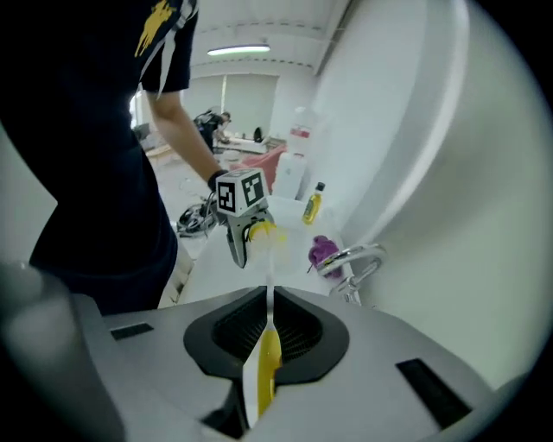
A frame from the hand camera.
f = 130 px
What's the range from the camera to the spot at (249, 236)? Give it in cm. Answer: 24.9
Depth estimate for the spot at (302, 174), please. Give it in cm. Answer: 123.6
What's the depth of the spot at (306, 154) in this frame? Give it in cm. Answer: 115.8
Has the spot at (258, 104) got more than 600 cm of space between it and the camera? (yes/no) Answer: no
